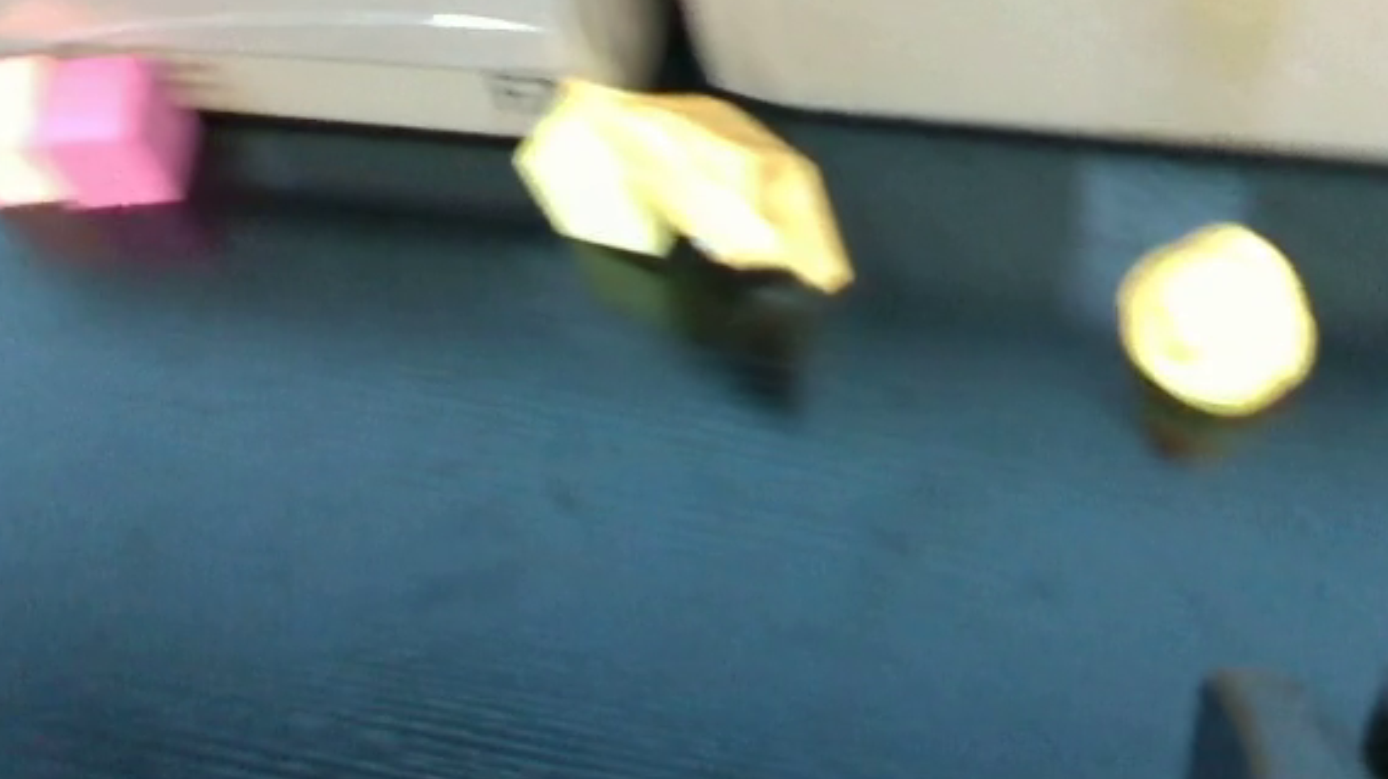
- width (the pale pink cube at x=115, y=132): 0.06 m
- the pale pink cube at x=115, y=132 observed depth: 0.50 m
